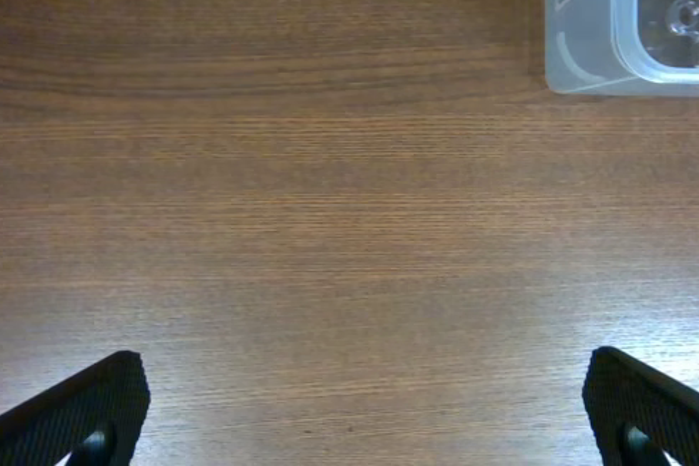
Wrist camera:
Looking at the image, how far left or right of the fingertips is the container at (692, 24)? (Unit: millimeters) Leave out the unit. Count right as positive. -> 191
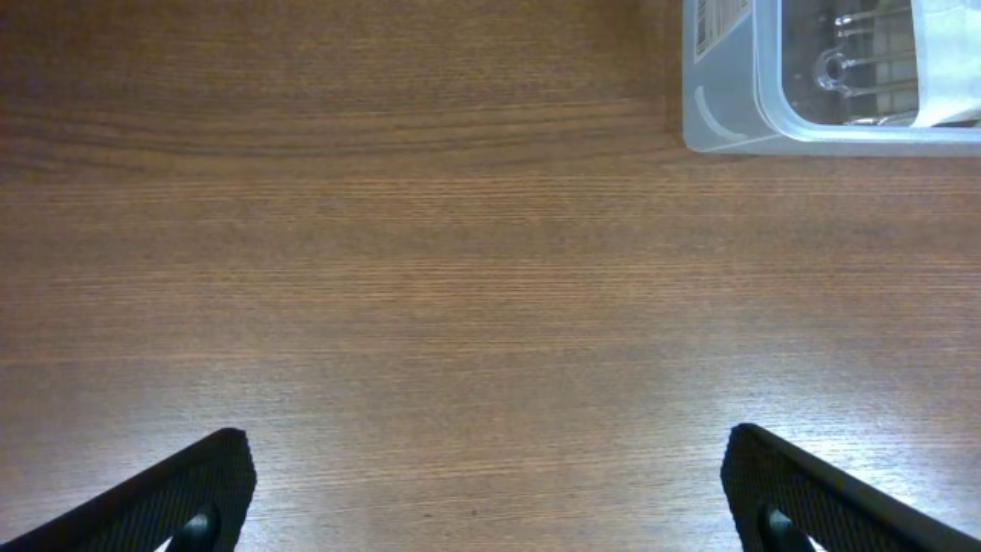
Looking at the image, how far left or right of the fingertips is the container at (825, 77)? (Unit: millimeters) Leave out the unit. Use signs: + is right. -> 184
